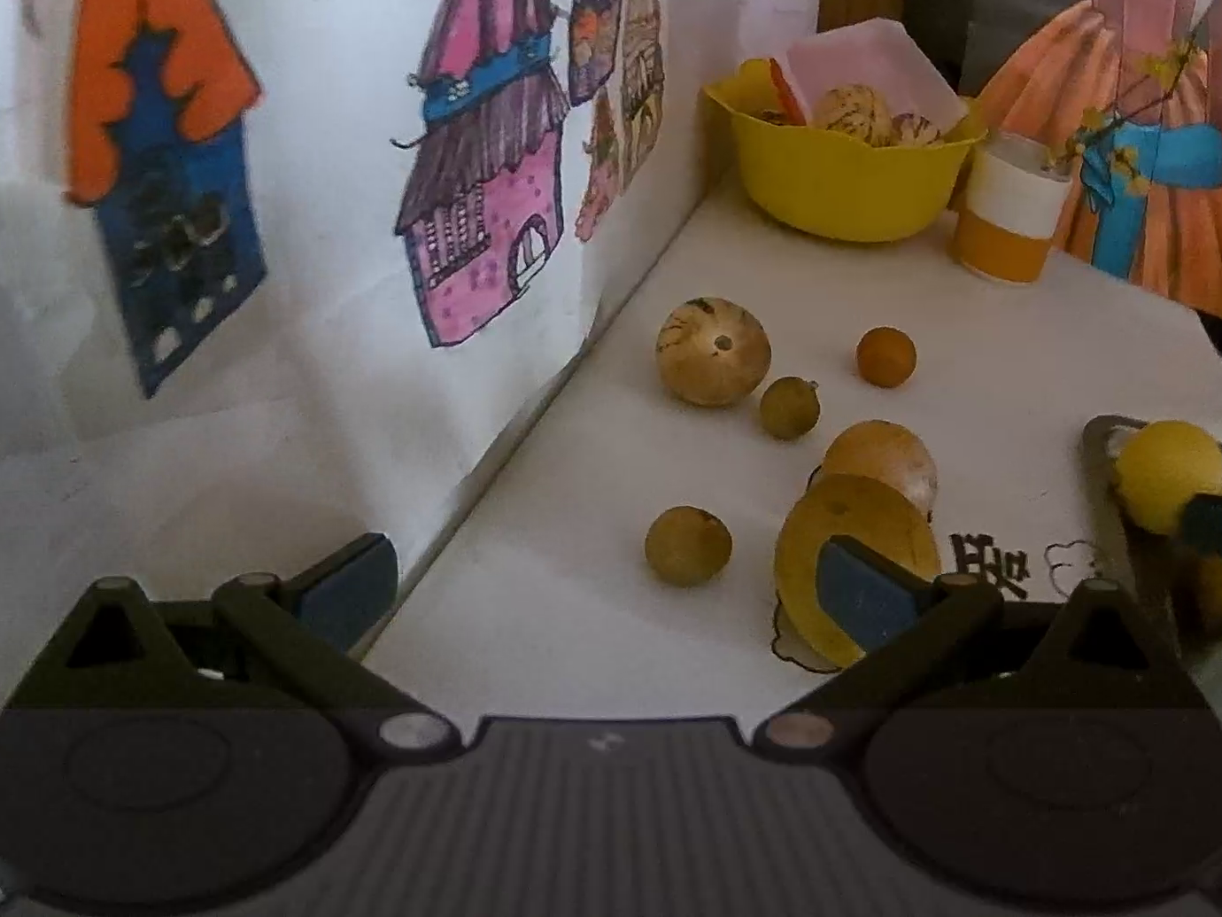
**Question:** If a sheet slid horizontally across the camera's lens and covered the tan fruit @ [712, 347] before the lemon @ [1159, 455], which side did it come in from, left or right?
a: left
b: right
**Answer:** a: left

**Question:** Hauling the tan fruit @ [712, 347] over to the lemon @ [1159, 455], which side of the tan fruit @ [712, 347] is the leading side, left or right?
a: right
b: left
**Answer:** a: right

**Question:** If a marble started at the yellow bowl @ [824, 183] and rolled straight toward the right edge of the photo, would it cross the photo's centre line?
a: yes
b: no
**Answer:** b: no

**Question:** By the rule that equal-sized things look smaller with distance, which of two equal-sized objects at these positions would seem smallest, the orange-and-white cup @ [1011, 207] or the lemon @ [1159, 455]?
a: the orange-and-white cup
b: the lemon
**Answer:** a: the orange-and-white cup

